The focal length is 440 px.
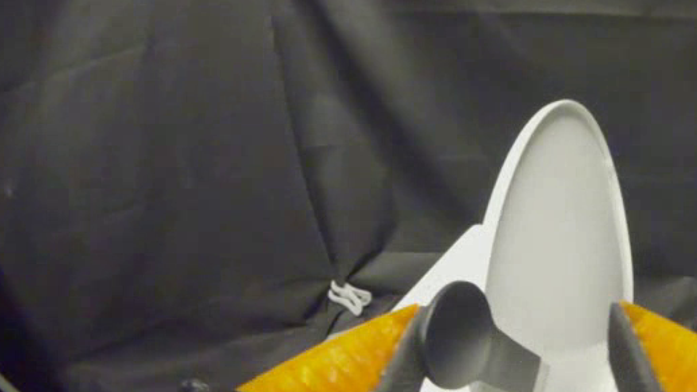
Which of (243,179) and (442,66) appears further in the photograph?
(243,179)

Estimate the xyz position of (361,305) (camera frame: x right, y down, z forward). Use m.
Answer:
(0.021, 0.424, 1.463)

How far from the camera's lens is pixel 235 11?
106.6cm

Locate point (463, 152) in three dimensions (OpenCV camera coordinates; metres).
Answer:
(0.293, -0.127, 1.082)

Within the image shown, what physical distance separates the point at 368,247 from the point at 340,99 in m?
0.571

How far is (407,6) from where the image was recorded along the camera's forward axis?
3.183 ft

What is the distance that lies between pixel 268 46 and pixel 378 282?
930mm

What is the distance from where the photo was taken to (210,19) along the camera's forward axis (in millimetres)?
1029

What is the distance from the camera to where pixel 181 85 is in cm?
104.6

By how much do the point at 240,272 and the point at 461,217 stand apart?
2.330ft

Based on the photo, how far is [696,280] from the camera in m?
0.837

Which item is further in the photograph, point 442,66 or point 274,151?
point 274,151

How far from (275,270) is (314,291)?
18.5 centimetres

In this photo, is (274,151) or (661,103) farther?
(274,151)

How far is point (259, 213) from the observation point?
1299 millimetres

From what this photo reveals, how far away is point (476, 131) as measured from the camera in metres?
1.031

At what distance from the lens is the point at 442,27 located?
36.95 inches
